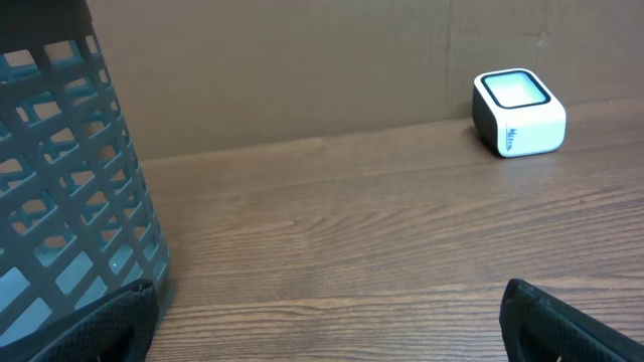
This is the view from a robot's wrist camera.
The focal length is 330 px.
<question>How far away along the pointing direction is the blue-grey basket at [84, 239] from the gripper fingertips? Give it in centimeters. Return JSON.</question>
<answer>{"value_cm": 9.7}</answer>
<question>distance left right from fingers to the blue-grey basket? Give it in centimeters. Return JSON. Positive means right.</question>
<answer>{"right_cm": -15.1}</answer>
